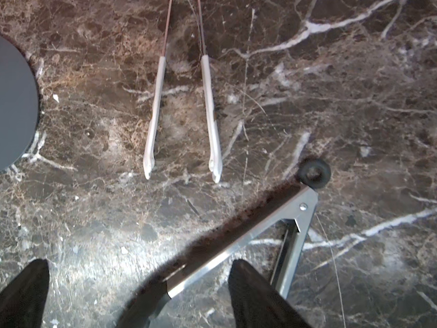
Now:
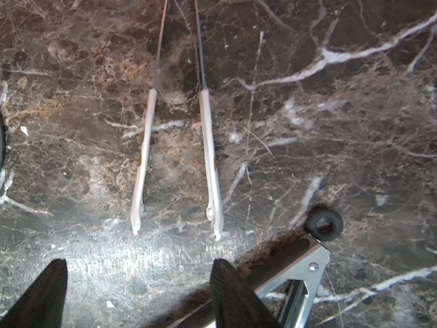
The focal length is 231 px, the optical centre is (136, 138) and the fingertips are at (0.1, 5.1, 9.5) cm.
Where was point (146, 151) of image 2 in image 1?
[156, 110]
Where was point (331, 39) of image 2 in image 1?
[313, 12]
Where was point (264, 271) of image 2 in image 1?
[260, 214]
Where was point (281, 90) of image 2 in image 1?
[271, 57]
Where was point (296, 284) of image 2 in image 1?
[290, 229]
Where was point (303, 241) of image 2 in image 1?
[295, 188]
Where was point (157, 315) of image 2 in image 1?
[166, 260]
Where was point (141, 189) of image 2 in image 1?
[152, 143]
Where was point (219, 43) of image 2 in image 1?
[218, 20]
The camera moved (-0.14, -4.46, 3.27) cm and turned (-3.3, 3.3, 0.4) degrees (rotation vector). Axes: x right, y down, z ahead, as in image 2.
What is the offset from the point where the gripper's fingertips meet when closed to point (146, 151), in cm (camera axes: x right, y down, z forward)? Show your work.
In image 1: (156, 110)
Lens distortion: small
Corrected for the turn = (156, 110) rotated by (3.3, -3.3, -0.4) degrees = (143, 96)
Disparity in y = 96 - 151 = -55 px
Pixels from centre = 96 - 138 = -42 px
Depth = (focal length * move down - pixels from centre * move ahead) / disparity = (231 * (-4.46) - (-42) * 3.27) / (-55) = (-1030.26 - (-137.34)) / (-55) = -892.92 / (-55) = 16.2 cm
Right of the camera = (x - centre x) * depth / focal length = (146 - 136) * 16.2 / 231 = 0.7 cm
Down from the camera = (y - centre y) * depth / focal length = (151 - 138) * 16.2 / 231 = 0.9 cm
Offset = (right, down, depth) - fingertips = (0.7, 0.9, 16.2) - (0.1, 5.1, 9.5) = (0.6, -4.2, 6.7) cm
Between the fingers? no
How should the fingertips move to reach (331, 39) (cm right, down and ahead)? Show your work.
In image 1: (313, 12)
Lens distortion: small, but non-square pixels can throw off triangulation
Depth ≈ 16.1 cm
Right of the camera ≈ 13.6 cm
Down from the camera ≈ -6.5 cm
Offset = (right, down, depth) - fingertips = (13.6, -6.5, 16.1) - (0.1, 5.1, 9.5) = (13.5, -11.6, 6.6) cm
Between the fingers? no
